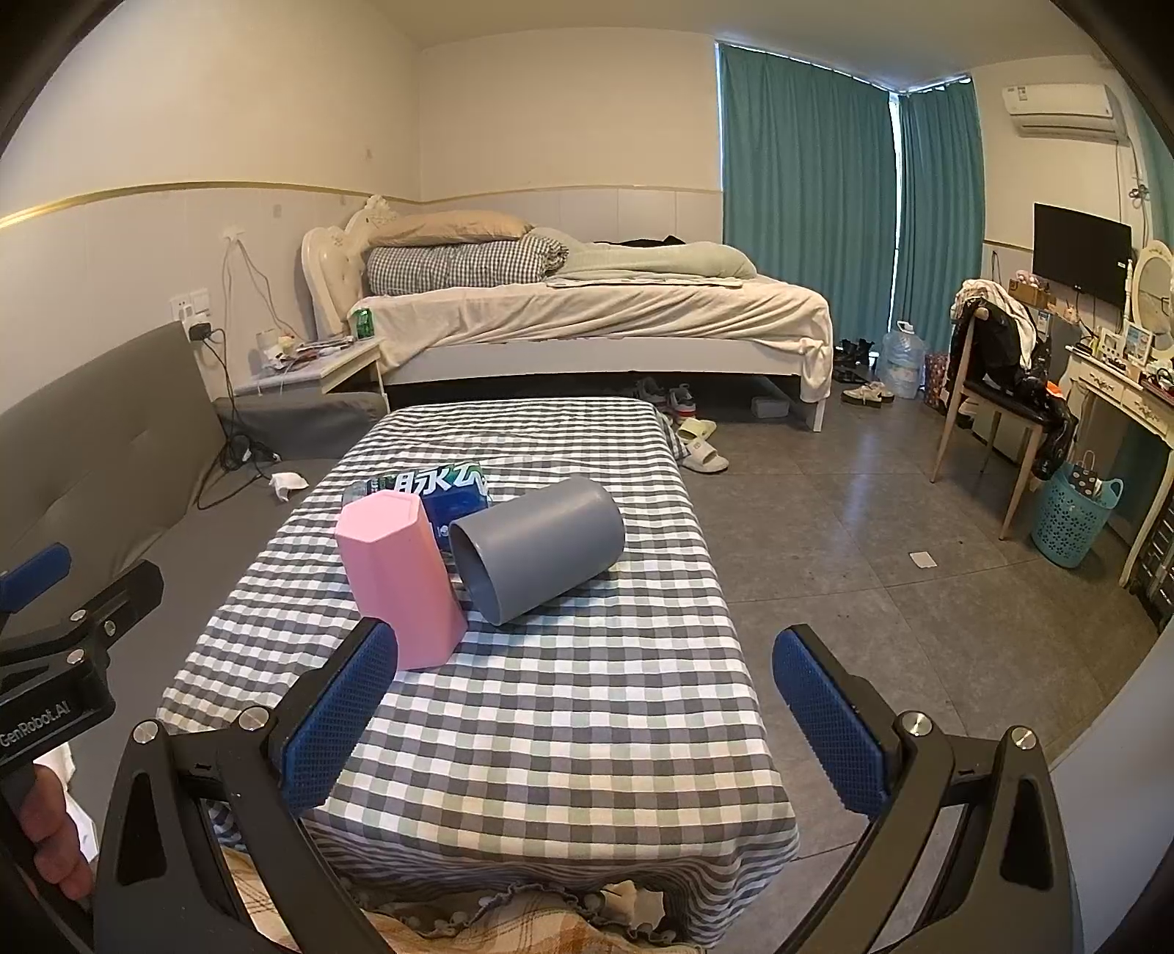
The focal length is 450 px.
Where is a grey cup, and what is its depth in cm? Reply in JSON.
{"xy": [523, 551], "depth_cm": 25.7}
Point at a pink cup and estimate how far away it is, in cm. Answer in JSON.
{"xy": [397, 574], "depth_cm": 21.7}
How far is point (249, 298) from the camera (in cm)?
113.9
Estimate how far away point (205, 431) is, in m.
0.866
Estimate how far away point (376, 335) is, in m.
1.582
